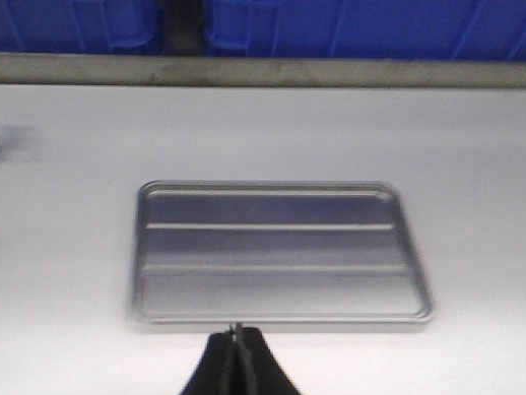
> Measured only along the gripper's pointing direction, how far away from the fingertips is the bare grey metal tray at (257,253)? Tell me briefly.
28.9 cm ahead.
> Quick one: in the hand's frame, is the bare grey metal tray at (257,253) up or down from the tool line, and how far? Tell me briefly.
You'd move 9.3 cm down.
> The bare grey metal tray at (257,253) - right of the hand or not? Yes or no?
yes
